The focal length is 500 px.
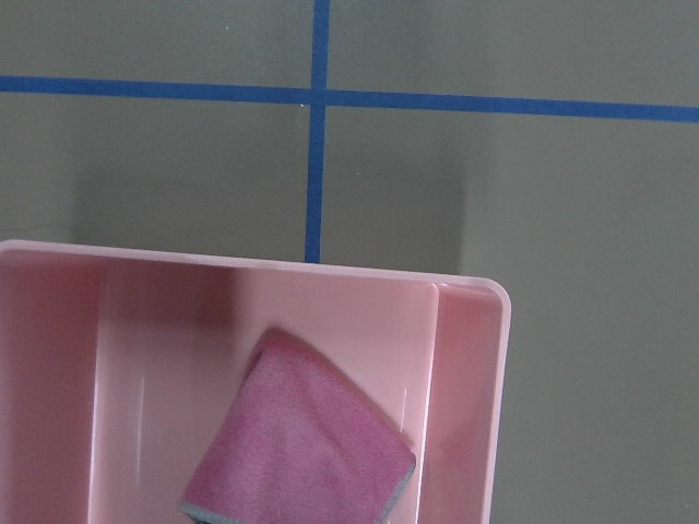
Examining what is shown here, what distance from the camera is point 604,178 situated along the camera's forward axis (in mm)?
340

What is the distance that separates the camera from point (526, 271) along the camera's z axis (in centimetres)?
34.1

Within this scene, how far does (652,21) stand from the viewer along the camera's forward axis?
0.33 meters

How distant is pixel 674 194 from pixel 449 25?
0.624 feet

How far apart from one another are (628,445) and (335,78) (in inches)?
12.70

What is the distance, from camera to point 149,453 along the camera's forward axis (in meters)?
0.34

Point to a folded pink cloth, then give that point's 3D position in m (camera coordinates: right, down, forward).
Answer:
[295,448], at (-0.035, 0.117, 0.315)

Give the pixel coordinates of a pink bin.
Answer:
(251, 268)

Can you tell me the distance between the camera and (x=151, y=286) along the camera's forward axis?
329mm

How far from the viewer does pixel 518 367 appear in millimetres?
346

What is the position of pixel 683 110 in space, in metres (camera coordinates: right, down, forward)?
(0.224, -0.101, 0.339)

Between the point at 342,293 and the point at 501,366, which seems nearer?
the point at 501,366

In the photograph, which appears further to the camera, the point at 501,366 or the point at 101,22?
the point at 101,22

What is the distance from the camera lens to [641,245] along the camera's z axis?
1.127 feet

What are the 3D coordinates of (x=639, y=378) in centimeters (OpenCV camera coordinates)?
(20.0, 8.2, 35.0)

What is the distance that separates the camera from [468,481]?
0.884ft

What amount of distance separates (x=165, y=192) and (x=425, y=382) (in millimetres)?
214

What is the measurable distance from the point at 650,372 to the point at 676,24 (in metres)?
0.24
